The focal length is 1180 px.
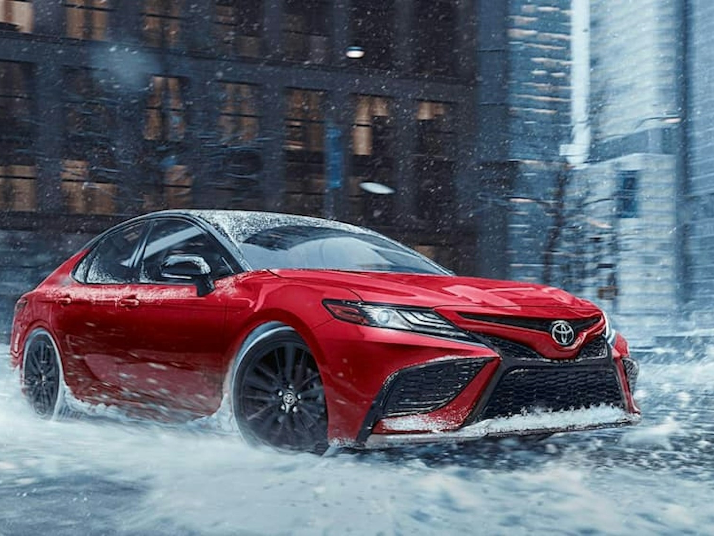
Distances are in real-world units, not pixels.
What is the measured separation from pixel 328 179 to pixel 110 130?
25.0 ft

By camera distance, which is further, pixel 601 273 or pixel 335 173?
pixel 601 273

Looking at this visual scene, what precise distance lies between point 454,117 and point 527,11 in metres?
5.27

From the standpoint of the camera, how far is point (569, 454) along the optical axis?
5.62m

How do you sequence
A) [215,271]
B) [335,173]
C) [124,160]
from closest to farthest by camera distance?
1. [215,271]
2. [335,173]
3. [124,160]

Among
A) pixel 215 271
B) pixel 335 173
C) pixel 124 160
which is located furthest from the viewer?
pixel 124 160

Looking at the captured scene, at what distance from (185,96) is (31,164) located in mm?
4869

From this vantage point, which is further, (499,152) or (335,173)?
(499,152)

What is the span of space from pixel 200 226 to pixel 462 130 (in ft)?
103

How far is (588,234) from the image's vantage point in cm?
3426

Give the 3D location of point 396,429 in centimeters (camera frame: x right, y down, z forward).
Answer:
(16, 65, 476)

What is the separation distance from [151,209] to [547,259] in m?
11.7

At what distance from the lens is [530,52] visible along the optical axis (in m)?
39.3

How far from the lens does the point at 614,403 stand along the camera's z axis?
525 centimetres

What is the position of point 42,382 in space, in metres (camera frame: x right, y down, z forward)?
(-1.87, 0.68, 7.00)

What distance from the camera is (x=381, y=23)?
120ft

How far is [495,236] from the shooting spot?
3680cm

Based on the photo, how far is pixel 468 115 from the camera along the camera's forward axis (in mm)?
37239

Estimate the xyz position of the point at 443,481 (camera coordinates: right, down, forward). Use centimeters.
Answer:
(34, 85, 469)

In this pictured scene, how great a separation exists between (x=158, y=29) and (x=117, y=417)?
29.6 m

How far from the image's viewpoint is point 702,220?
32877 millimetres

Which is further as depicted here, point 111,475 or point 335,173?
point 335,173

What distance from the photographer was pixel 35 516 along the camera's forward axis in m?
4.14
